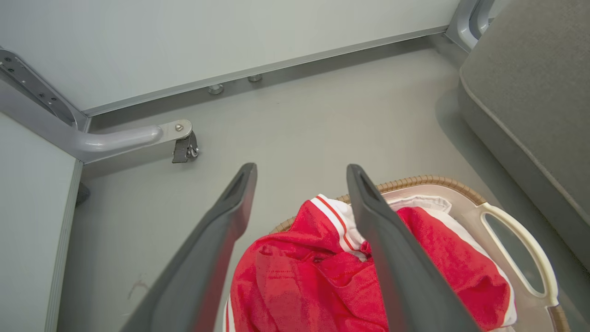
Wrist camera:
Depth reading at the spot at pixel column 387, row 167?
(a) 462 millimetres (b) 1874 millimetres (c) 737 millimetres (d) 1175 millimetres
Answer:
a
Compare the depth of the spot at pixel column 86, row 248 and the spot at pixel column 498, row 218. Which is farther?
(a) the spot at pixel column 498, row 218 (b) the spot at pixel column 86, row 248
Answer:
b
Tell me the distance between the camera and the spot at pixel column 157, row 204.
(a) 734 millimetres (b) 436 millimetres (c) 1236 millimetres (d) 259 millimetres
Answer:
b
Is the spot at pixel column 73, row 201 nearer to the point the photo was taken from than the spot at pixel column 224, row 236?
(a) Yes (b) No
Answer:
b
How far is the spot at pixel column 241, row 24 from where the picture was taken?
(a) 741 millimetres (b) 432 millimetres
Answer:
b
